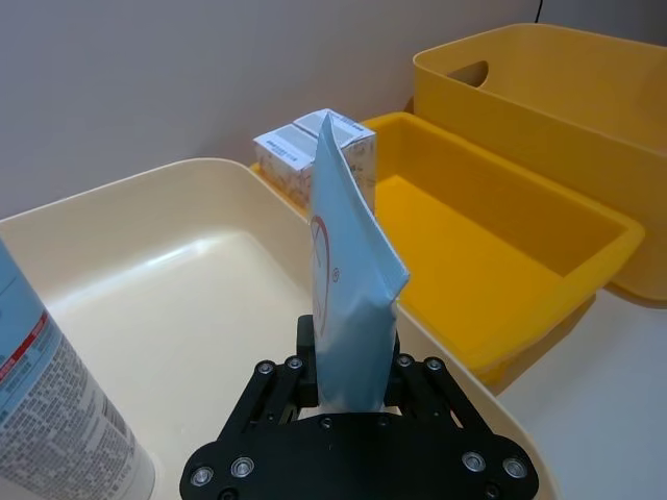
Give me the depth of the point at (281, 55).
I'd estimate 337 mm.
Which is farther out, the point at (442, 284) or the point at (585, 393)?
The point at (442, 284) sits farther back.
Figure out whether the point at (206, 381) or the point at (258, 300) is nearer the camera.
The point at (206, 381) is closest.
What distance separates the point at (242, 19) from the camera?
Its depth is about 304 mm.
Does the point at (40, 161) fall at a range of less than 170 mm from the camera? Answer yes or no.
No
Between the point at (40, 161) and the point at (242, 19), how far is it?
Around 177 mm, point to point.
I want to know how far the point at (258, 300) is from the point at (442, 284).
Roughly 148 mm.
